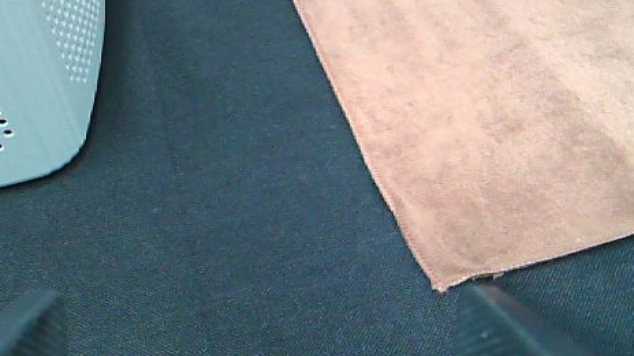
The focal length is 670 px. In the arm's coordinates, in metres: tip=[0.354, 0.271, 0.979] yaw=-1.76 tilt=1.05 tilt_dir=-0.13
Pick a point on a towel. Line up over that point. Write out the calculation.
Towel: at (480, 41)
Going straight down, the gripper lands: below the image
Gap right in the image: about 0.152 m
Gap up in the image: about 0.345 m
Image right, in the arm's axes = (cos(yaw), sin(yaw)) = (cos(-1.76), sin(-1.76)) = (-0.188, -0.982)
Image up, in the arm's axes = (-sin(yaw), cos(yaw)) = (0.982, -0.188)
Move = gap right * image right + gap up * image up = 0.152 * (-0.188, -0.982) + 0.345 * (0.982, -0.188) = (0.310, -0.214) m
New position = tip + move = (0.354, 0.271) + (0.310, -0.214) = (0.664, 0.057) m
Length of the move = sqrt(0.310^2 + (-0.214)^2) = 0.377 m
Already lined up (within 0.02 m)? 0.377 >= 0.02, so no
